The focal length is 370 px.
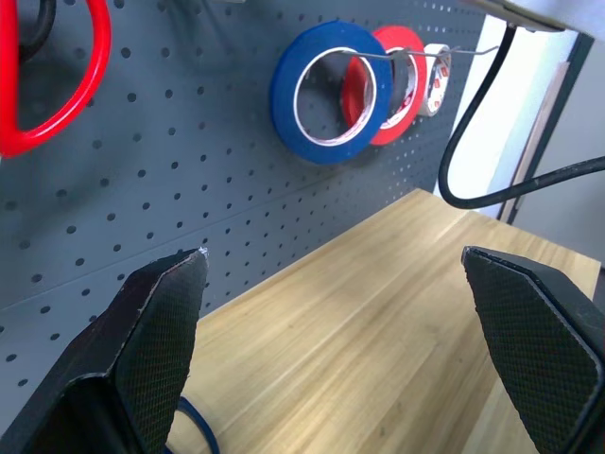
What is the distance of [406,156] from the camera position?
1.910 feet

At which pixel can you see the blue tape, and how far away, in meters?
[326,94], 0.360 meters

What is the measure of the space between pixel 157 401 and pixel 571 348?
75 millimetres

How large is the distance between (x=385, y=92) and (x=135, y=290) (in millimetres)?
361

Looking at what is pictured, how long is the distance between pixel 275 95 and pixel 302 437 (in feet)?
0.871

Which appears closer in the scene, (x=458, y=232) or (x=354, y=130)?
(x=354, y=130)

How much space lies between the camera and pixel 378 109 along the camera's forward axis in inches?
15.23

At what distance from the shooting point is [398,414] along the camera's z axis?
0.948 feet

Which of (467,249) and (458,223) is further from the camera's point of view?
(458,223)

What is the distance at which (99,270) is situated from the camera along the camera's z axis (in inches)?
10.88

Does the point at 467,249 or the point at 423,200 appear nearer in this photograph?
the point at 467,249

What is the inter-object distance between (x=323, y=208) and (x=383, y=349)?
20.1cm

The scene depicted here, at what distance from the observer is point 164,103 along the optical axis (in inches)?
9.92

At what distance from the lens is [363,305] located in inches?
15.14

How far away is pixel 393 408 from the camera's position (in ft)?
0.964

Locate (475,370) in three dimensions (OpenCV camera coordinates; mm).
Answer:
(154, 126, 330)

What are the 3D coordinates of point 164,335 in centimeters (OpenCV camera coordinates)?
(-2.7, 2.1, 7.3)

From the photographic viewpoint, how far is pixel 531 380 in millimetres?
73
